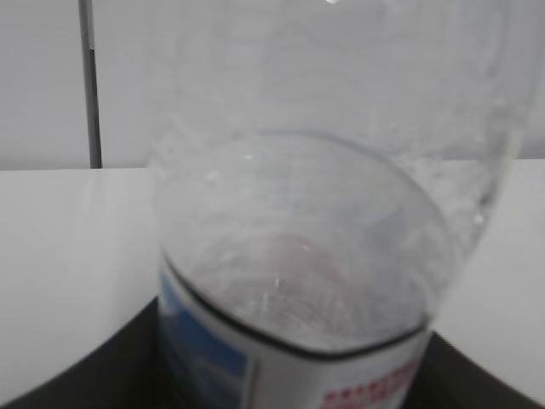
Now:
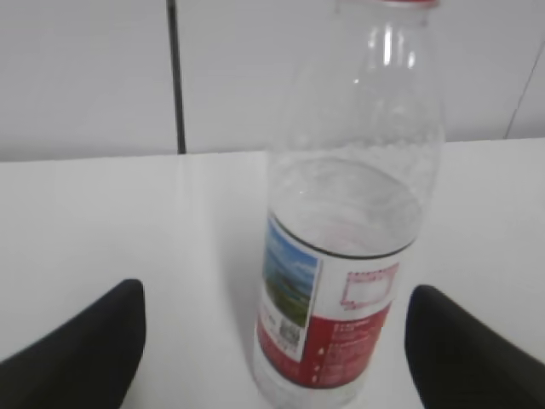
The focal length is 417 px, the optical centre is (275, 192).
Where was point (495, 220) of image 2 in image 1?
[487, 246]
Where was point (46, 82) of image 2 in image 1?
out of view
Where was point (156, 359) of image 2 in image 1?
out of view
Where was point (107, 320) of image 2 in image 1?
on the gripper
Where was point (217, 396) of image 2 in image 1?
out of view
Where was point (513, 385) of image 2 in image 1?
on the gripper
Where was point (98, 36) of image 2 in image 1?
out of view
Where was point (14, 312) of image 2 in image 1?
out of view
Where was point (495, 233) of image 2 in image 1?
[490, 261]
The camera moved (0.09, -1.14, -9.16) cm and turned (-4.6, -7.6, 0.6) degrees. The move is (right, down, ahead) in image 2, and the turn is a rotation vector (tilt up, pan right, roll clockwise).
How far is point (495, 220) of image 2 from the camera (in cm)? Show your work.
Match in image 1: (487, 246)
Lens distortion: small
Corrected for the turn = (487, 246) rotated by (4.6, 7.6, -0.6) degrees = (561, 213)
Parallax in x = 561 - 495 = 66 px
Pixels from centre = 561 - 275 = 286 px
Depth = (focal length × move right - pixels from centre × move ahead) / parallax = (417 × 0.09 - 286 × (-9.16)) / 66 = (37.53 - (-2619.76)) / 66 = 2657.29 / 66 = 40.3 cm
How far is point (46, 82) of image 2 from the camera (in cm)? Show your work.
Match in image 1: out of view, so can't triangulate
Depth ≈ 35.9 cm
